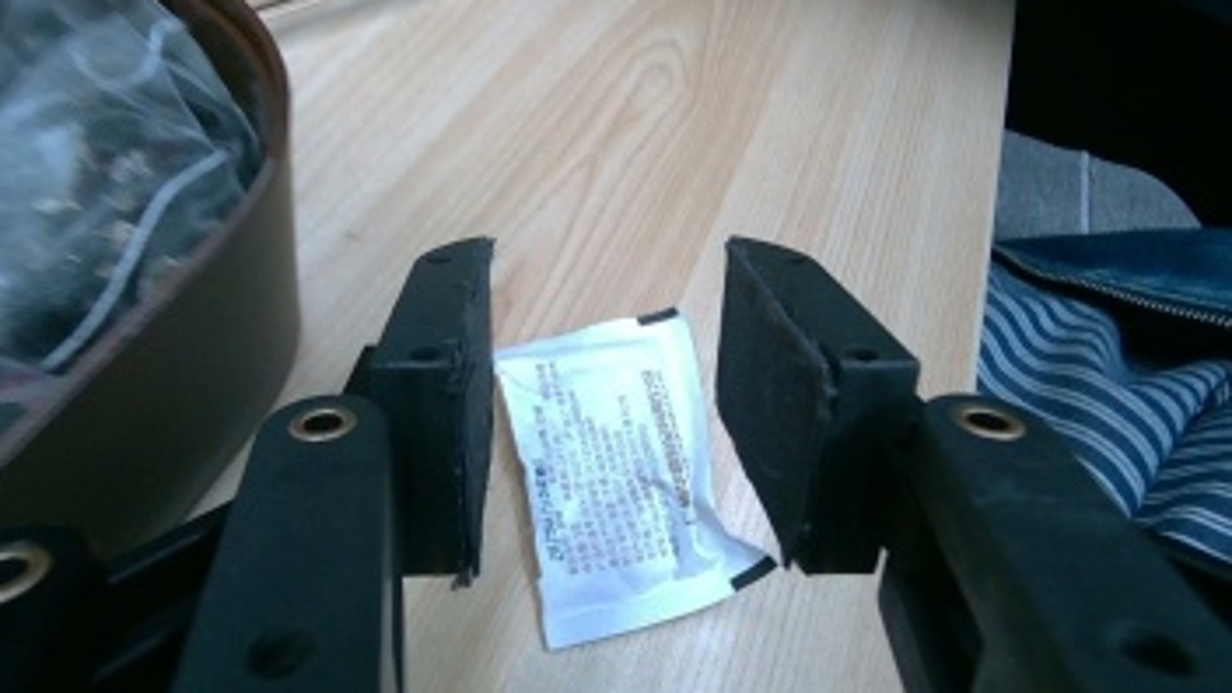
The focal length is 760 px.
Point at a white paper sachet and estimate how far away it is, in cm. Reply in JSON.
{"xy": [642, 558], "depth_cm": 15.6}
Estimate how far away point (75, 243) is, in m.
0.106
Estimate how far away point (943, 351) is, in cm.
21.0
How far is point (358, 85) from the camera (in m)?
0.210
